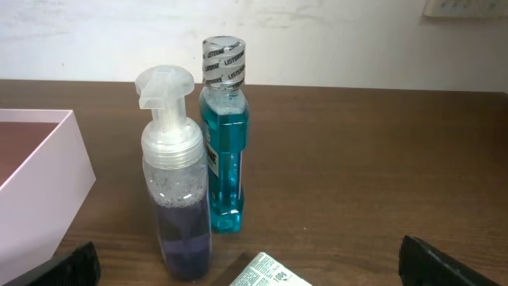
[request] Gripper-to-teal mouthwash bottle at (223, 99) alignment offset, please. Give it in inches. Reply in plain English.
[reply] Approximately 0.4 inches to the left and 0.7 inches up.
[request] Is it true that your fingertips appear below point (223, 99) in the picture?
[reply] Yes.
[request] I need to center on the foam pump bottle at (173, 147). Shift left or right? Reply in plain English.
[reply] Left, that's it.
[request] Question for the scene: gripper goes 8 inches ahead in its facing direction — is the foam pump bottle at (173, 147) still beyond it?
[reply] no
